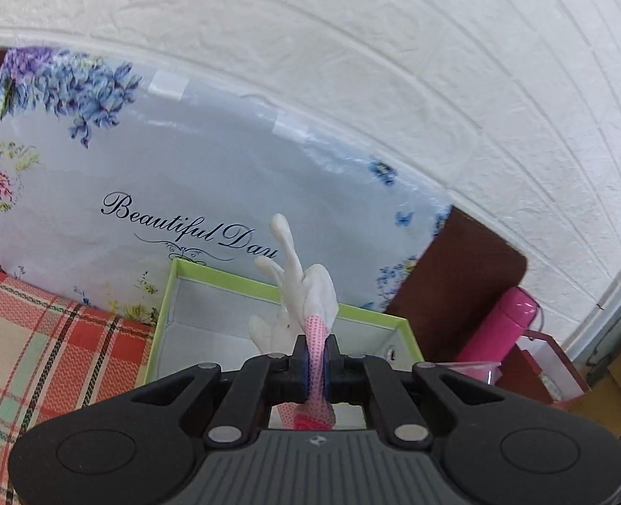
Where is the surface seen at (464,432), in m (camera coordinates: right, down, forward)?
(0.033, 0.039, 0.054)

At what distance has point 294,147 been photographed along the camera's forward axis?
0.251 m

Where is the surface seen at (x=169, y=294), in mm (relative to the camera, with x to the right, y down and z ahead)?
(-123, 35, 254)

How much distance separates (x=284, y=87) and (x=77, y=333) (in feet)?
1.019

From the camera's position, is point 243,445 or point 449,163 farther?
point 449,163

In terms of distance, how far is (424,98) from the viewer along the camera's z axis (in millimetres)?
264

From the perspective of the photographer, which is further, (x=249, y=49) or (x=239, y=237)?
(x=239, y=237)

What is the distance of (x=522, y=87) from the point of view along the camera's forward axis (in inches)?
10.28

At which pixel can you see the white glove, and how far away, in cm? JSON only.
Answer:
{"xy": [304, 291], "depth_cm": 15.8}

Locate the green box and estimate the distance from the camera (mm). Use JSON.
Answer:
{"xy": [185, 274], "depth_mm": 292}

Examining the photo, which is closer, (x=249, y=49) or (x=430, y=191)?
(x=249, y=49)

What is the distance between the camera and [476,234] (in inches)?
13.35

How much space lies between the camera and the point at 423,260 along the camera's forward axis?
344 mm

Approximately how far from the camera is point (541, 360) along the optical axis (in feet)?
1.894

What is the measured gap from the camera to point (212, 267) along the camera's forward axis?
11.79 inches

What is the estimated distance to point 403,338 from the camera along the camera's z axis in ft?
1.205

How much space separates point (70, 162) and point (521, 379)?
64.7 cm

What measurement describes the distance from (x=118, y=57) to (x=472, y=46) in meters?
0.324

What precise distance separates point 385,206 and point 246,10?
21.9 centimetres
